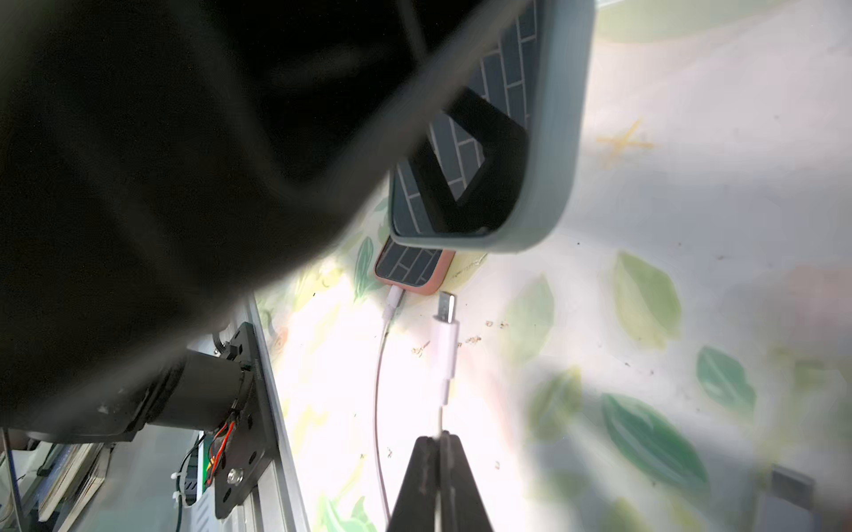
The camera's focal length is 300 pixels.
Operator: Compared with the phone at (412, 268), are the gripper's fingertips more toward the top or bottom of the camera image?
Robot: Bottom
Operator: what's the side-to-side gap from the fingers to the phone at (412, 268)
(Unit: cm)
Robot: Left: 1.4 cm
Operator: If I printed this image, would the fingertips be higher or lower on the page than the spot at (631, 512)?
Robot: Higher
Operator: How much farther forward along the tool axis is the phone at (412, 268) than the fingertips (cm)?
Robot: Roughly 13.2 cm
